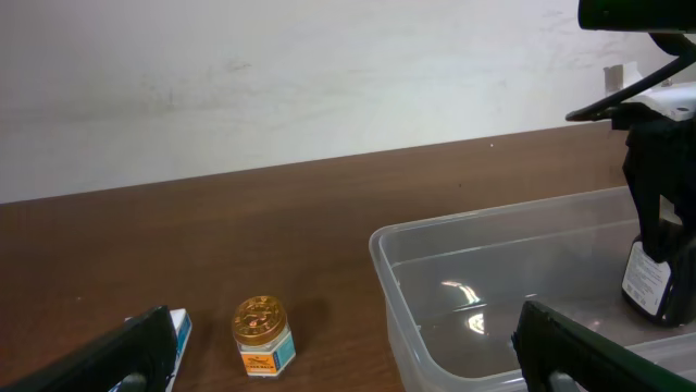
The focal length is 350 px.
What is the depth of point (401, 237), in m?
0.258
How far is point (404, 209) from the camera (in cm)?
46.8
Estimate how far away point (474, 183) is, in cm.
51.6
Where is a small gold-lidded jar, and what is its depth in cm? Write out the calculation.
Location: (262, 333)
Endpoints: (237, 343), (289, 330)
Apparent size = sqrt((289 - 237)^2 + (343 - 330)^2) = 54 px
Physical size ≈ 3.7 cm
Distance from the camera = focal length * physical size / apparent size = 350 * 3.7 / 54 = 24.0 cm
